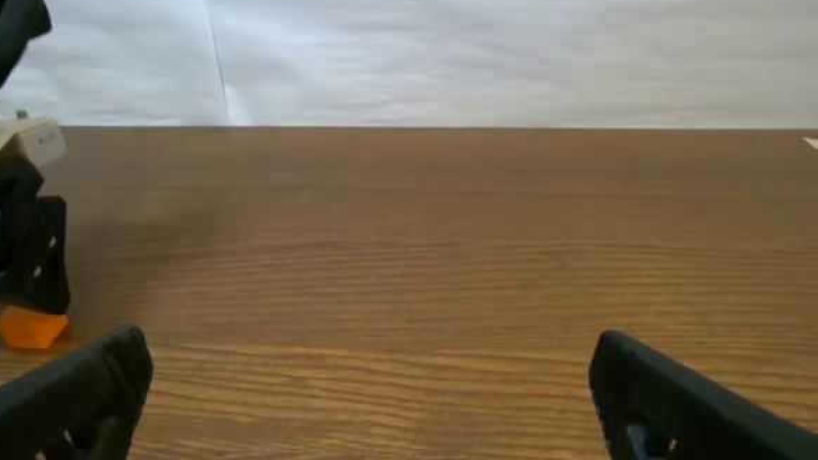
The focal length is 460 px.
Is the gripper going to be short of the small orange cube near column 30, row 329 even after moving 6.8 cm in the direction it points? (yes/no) Yes
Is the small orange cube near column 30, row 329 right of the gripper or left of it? Left
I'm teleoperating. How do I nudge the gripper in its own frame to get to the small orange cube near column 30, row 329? Left: 23.3 cm / down: 14.1 cm / forward: 15.6 cm
